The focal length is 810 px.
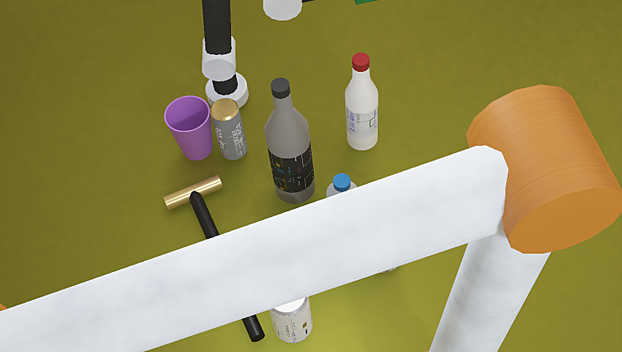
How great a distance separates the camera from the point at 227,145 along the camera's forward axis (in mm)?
1532

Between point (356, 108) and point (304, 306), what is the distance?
0.39m

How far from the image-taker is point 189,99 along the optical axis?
1.53m

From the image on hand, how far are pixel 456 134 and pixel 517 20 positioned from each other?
336 mm

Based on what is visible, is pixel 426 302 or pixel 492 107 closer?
pixel 492 107

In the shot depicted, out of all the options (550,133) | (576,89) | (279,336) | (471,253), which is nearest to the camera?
(550,133)

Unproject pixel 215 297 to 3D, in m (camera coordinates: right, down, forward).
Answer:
(-0.082, 0.104, 0.693)

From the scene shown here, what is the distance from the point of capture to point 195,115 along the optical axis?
1.57 m

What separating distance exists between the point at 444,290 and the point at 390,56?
54.3 centimetres

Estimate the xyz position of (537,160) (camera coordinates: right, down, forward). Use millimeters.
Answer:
(183, -12, 652)

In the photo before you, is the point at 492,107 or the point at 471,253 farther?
the point at 471,253

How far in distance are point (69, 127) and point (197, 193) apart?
34.0cm

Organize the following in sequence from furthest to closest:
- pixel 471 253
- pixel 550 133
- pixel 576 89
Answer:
pixel 576 89 → pixel 471 253 → pixel 550 133

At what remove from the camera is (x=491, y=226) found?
0.68 m

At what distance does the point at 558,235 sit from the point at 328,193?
74.3 cm

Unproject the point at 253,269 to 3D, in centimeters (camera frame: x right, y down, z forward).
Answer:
(-4.9, 8.0, 68.8)

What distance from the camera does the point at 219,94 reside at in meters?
1.62

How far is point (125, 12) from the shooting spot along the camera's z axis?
1.82m

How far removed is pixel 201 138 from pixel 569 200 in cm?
97.5

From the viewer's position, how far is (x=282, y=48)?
1.73 meters

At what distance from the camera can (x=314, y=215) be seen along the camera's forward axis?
27.36 inches

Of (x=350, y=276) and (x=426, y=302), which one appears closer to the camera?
(x=350, y=276)

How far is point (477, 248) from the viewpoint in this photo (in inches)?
31.04
